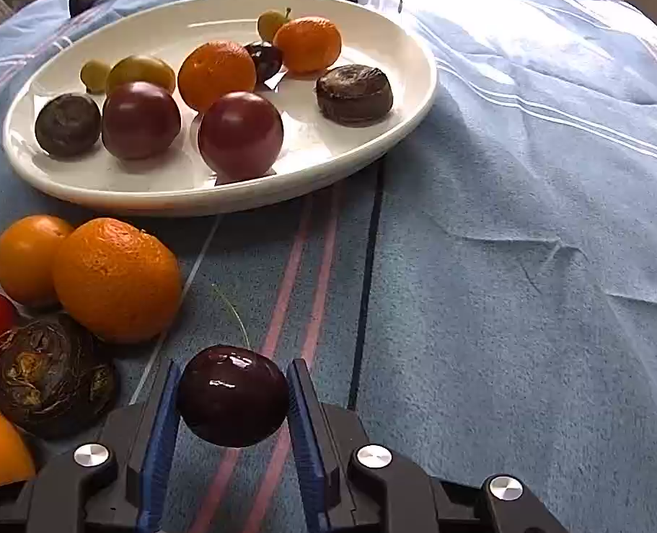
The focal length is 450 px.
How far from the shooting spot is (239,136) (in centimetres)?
17.7

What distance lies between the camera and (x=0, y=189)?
0.666 ft

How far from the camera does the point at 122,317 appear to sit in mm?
128

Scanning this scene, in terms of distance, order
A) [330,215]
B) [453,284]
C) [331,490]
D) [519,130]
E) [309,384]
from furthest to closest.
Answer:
[519,130]
[330,215]
[453,284]
[309,384]
[331,490]

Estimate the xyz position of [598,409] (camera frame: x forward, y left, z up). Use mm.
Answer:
(133, -100, -50)

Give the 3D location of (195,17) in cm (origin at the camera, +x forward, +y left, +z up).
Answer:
(30.4, 9.7, 20.1)

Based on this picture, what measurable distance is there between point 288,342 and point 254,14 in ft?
0.900

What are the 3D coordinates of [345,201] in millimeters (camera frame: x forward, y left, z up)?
(195, -8, 28)

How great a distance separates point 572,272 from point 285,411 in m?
0.128

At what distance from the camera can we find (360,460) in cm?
8.1

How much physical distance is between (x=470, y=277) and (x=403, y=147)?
84 millimetres

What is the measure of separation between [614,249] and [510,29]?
295mm

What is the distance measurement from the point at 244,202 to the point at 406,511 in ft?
0.412

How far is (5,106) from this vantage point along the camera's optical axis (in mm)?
247

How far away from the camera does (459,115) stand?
0.762 ft

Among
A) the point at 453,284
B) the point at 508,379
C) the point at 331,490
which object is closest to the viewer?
the point at 331,490

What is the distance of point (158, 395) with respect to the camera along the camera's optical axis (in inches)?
3.78

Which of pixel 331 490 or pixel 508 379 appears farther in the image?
pixel 508 379

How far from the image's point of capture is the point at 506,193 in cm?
19.6

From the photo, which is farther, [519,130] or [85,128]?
[519,130]

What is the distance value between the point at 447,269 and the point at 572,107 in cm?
21.1

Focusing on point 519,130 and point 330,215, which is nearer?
point 330,215

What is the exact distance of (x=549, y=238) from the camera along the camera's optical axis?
176mm
